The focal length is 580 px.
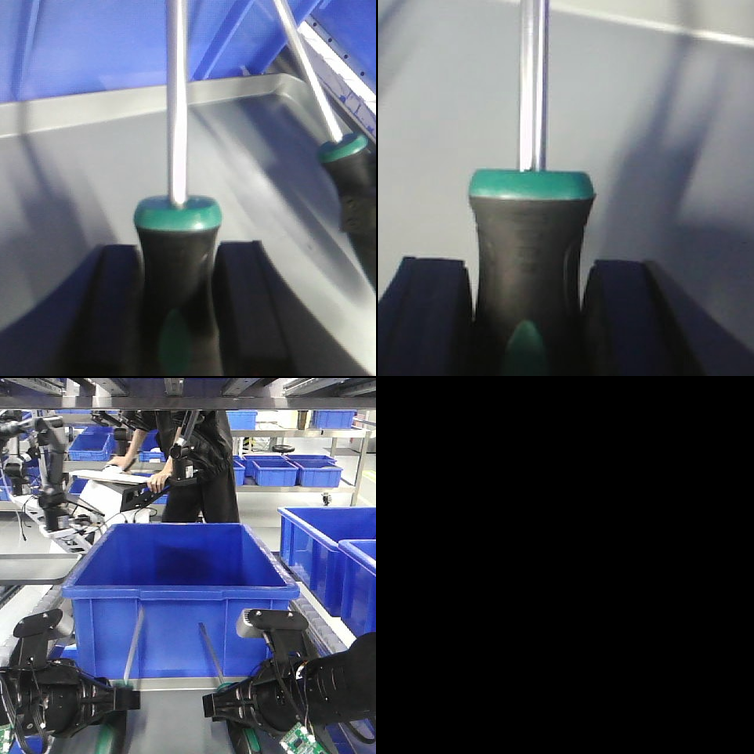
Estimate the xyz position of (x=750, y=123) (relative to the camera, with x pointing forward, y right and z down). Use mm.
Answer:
(196, 61, -21)

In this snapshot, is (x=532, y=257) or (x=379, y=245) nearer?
(x=532, y=257)

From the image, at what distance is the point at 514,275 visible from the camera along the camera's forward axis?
0.114 m

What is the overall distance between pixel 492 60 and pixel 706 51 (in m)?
0.081

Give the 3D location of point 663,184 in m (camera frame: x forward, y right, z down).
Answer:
(0.194, 0.032, -0.001)

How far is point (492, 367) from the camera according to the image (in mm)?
106

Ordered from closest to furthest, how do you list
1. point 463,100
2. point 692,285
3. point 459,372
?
point 459,372 → point 692,285 → point 463,100

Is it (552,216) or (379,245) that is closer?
(552,216)

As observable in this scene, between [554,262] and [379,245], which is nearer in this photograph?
[554,262]

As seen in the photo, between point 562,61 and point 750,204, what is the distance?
0.087m

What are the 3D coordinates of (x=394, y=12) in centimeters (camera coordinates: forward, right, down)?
(25.0, -7.6, -7.8)

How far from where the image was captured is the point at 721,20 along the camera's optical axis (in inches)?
8.27

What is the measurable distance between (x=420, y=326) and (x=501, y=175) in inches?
1.26

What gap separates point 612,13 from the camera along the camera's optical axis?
22.4cm

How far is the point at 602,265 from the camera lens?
0.404 ft

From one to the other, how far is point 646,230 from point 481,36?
107mm

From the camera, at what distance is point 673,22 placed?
0.710 feet

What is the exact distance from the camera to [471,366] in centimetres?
10.3

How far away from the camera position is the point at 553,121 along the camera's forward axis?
21.1 cm

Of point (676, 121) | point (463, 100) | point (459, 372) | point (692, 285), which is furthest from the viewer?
point (463, 100)

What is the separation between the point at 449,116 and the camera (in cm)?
22.0

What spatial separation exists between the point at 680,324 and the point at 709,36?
145 mm

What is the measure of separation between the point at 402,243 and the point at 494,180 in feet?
0.339
